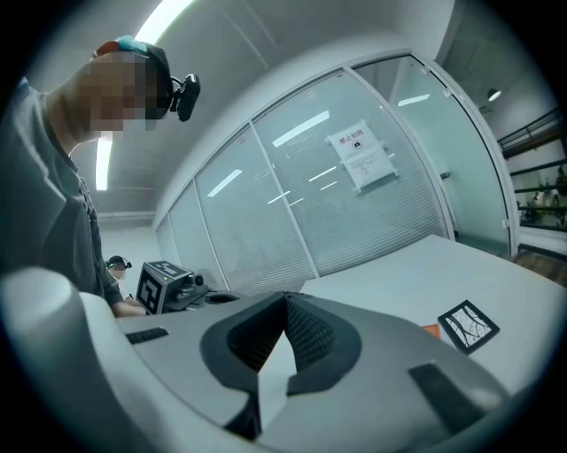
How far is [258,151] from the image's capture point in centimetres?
117.2

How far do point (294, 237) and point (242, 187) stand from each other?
2.344 ft

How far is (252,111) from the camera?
117.6 cm

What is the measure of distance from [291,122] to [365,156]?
704 mm

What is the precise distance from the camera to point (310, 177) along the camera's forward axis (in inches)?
39.43

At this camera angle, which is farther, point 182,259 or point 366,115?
point 182,259

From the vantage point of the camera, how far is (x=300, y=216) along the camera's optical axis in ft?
3.459

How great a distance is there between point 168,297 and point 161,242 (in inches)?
132.72

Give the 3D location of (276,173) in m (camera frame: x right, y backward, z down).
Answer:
(-0.057, -1.113, -0.431)

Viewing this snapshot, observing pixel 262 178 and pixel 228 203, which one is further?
pixel 228 203

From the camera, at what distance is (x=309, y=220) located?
1028mm

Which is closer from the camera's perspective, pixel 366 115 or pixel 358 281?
pixel 358 281

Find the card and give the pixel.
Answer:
(467, 326)

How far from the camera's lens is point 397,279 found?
48.8 centimetres

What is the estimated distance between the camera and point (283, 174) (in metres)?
1.089

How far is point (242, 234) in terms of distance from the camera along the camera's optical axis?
1.295 meters

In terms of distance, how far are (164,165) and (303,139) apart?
114.71 inches

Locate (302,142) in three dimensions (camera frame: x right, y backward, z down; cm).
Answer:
(15.9, -100.1, -67.8)
